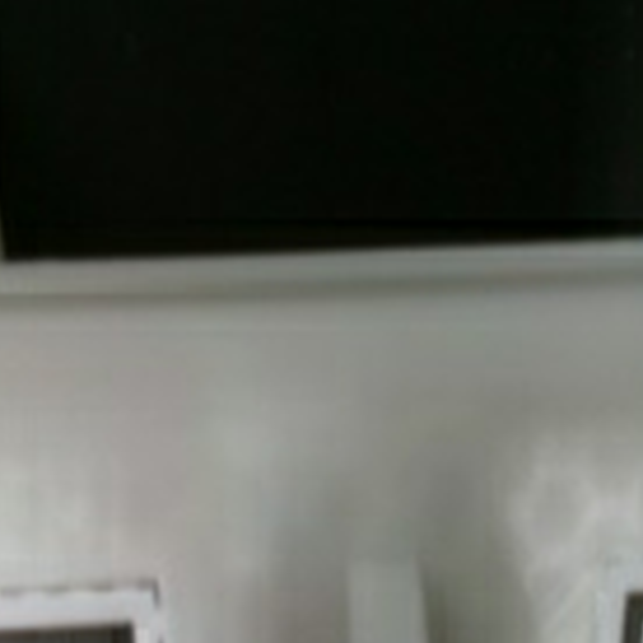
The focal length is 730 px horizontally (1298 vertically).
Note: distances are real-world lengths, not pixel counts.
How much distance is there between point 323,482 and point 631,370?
32mm

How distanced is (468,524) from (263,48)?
68 millimetres

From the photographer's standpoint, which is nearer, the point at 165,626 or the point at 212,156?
the point at 165,626

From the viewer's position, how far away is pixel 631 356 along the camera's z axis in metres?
0.074

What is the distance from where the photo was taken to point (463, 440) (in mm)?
75

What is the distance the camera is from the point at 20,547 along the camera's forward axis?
76 mm

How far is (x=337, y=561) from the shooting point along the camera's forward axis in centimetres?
7.7

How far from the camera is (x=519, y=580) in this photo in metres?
0.078

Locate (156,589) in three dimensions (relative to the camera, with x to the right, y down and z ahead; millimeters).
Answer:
(-17, 16, 78)

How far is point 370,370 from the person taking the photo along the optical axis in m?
0.073

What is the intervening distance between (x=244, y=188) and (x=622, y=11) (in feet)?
0.221

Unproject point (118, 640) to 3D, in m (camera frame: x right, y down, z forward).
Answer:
(-0.022, 0.019, 0.079)

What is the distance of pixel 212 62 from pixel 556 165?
62 millimetres

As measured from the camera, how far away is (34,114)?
0.129m

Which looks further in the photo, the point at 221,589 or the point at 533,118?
the point at 533,118

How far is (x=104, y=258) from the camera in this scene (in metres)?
0.135

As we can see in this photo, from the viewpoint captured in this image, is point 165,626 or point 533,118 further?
point 533,118
